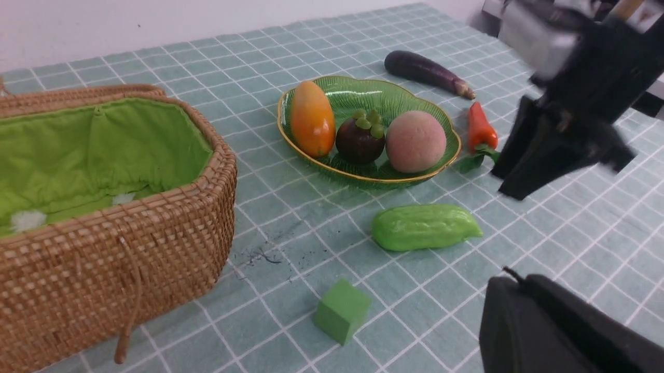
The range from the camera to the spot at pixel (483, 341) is 0.12 meters.
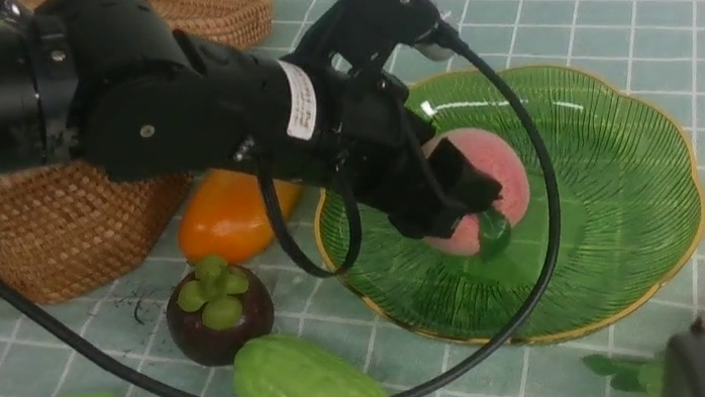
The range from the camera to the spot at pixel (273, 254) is 0.64 meters.
